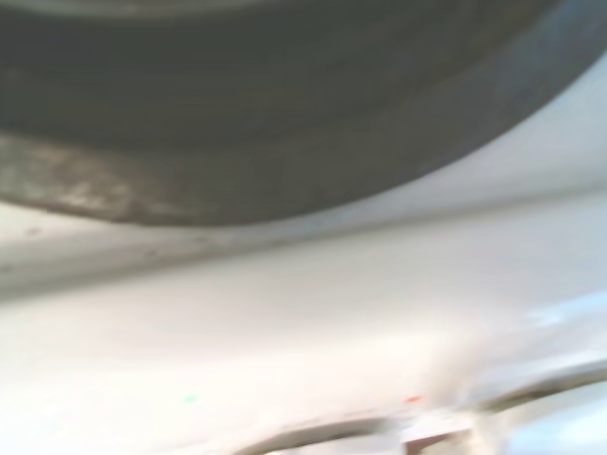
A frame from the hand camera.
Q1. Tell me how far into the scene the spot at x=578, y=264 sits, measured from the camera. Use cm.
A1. Its depth is about 11.0 cm.

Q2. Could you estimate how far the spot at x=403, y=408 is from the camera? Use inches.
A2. I'd estimate 5.6 in.

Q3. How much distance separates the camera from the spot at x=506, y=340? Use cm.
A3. Roughly 11.5 cm.

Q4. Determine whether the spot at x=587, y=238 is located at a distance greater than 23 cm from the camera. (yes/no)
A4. No

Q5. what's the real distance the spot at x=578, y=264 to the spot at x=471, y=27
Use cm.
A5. About 4.9 cm, straight-line.

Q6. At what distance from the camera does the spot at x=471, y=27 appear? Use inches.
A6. 4.5 in.

